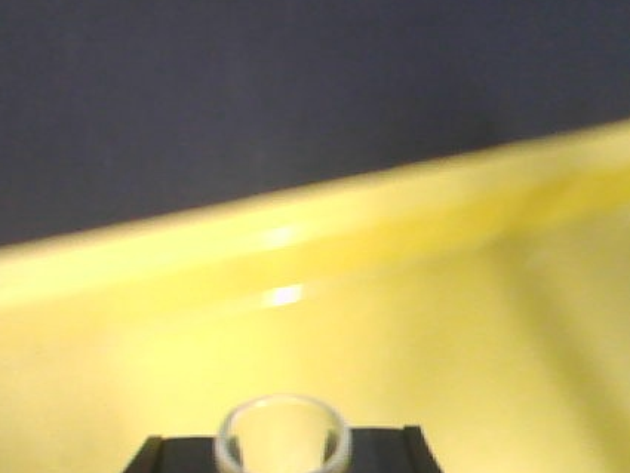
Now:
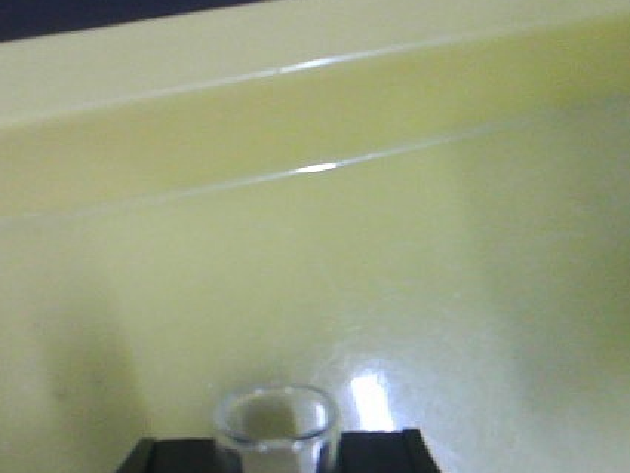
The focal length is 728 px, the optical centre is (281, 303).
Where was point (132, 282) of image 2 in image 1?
[112, 381]
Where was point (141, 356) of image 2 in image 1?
[118, 432]
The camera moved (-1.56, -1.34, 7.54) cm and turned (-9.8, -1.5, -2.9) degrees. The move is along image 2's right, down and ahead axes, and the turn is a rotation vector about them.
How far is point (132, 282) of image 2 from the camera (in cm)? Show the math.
Match in image 1: (112, 381)
Lens distortion: small
With the camera's turn undone = (112, 381) rotated by (9.8, 1.5, 2.9) degrees = (132, 248)
Shift in y = 248 - 282 = -34 px
Pixels from centre = 248 - 303 = -55 px
Depth = (focal length * move down - pixels from centre * move ahead) / shift = (728 * (-1.34) - (-55) * 7.54) / (-34) = (-975.52 - (-414.7)) / (-34) = -560.82 / (-34) = 16.5 cm
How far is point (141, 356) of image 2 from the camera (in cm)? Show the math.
Match in image 1: (118, 432)
Lens distortion: small
With the camera's turn undone = (118, 432) rotated by (9.8, 1.5, 2.9) degrees = (137, 298)
Shift in y = 298 - 356 = -58 px
Pixels from centre = 298 - 303 = -5 px
Depth = (focal length * move down - pixels from centre * move ahead) / shift = (728 * (-1.34) - (-5) * 7.54) / (-58) = (-975.52 - (-37.7)) / (-58) = -937.82 / (-58) = 16.2 cm
